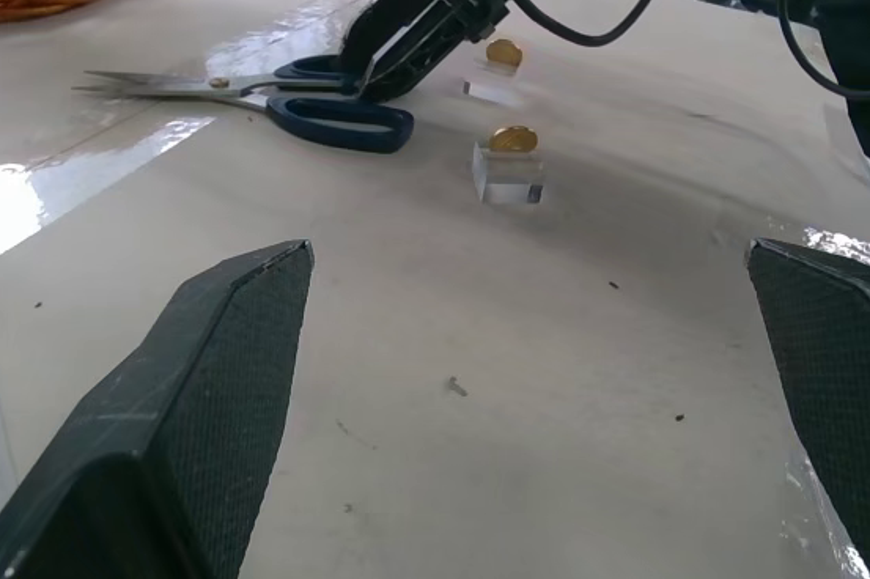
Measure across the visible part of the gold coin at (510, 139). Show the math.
Real span: about 2.1 cm
Opposite edges: (491, 139), (537, 139)
Apparent span = 537 - 491 = 46 px
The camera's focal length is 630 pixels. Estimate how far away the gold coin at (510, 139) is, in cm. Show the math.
Depth = focal length * real span / apparent span = 630 * 2.1 / 46 = 28.8 cm
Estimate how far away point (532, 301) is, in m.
0.236
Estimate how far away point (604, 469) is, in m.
0.179
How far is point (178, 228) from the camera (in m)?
0.238
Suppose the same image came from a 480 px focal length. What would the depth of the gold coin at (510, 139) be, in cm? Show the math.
Depth = focal length * real span / apparent span = 480 * 2.1 / 46 = 21.9 cm
